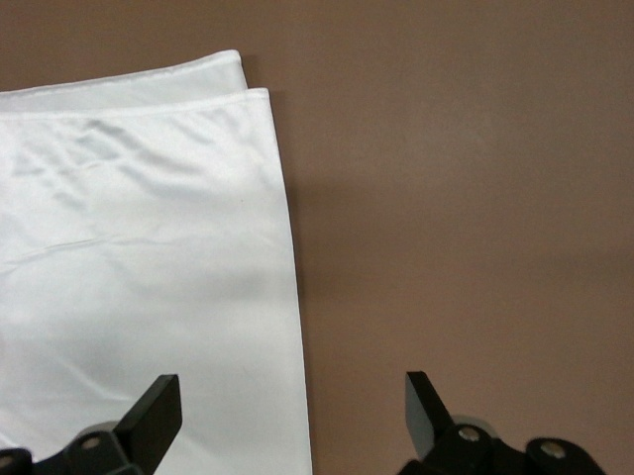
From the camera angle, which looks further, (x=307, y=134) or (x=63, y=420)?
(x=63, y=420)

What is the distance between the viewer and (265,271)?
16.44 inches

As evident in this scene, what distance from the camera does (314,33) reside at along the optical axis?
0.373 meters

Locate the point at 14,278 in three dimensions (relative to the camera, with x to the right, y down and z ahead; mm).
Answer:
(-358, 46, 446)

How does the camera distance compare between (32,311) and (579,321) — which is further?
(32,311)

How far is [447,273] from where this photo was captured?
0.402 meters

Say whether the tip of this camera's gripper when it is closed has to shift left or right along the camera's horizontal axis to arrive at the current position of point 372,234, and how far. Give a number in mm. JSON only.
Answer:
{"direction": "right", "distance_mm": 67}

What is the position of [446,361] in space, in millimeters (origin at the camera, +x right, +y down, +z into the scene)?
(139, 135, 419)

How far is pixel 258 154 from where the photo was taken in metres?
0.393

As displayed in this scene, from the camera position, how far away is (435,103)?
37.4 cm

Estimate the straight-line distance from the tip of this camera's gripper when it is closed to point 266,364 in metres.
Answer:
0.290

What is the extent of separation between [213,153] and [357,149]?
0.489 ft

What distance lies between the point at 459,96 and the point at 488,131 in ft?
0.147

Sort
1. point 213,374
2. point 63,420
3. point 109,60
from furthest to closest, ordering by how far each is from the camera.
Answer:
point 63,420
point 213,374
point 109,60

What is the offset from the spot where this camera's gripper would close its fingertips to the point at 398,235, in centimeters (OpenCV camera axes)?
(9.3, -6.4, 23.6)

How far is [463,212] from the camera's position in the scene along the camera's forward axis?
389 millimetres

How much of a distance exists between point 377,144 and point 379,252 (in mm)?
111

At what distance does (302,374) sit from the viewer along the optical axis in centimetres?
43.6

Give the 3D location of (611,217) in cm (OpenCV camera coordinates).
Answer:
(29.0, -2.2, 37.7)

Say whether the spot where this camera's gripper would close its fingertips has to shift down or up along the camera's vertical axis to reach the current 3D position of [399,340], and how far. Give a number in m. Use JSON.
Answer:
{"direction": "down", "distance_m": 0.052}

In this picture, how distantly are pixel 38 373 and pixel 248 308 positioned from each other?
283mm

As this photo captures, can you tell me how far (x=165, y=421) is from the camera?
13.4 cm

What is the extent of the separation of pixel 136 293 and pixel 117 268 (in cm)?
3.5

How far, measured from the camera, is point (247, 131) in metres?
0.389

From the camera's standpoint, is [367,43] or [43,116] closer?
[367,43]

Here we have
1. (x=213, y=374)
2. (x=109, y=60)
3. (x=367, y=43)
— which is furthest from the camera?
(x=213, y=374)

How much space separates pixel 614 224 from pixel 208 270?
0.422 metres
